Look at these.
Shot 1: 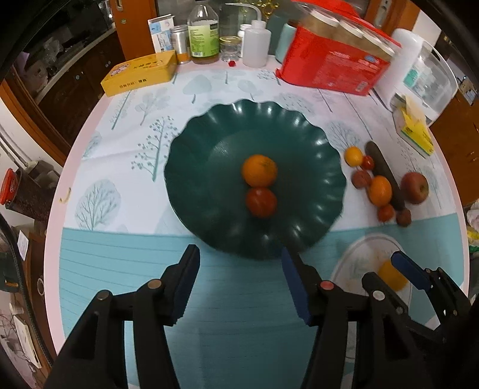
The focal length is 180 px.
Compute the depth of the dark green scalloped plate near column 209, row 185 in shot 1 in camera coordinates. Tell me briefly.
0.235 m from the camera.
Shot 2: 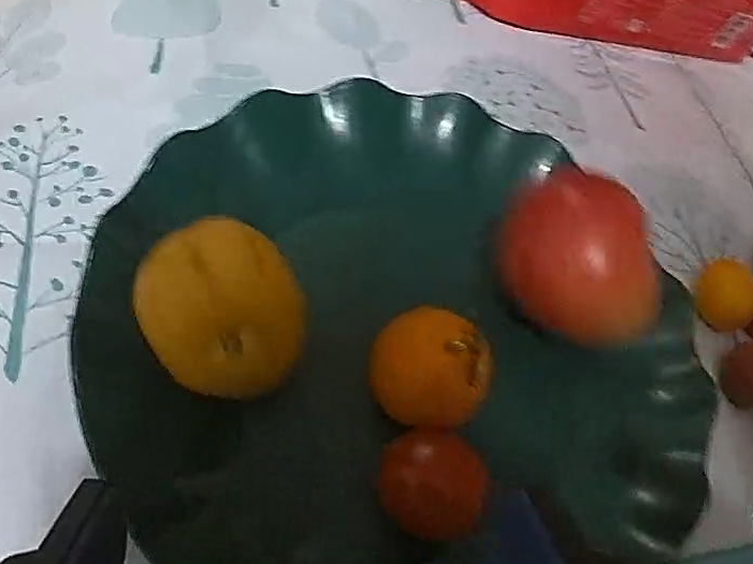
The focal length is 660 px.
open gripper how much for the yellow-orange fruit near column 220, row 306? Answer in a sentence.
It's about 0.050 m across.
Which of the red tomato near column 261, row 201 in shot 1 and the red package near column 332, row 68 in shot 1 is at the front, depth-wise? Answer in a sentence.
The red tomato is closer to the camera.
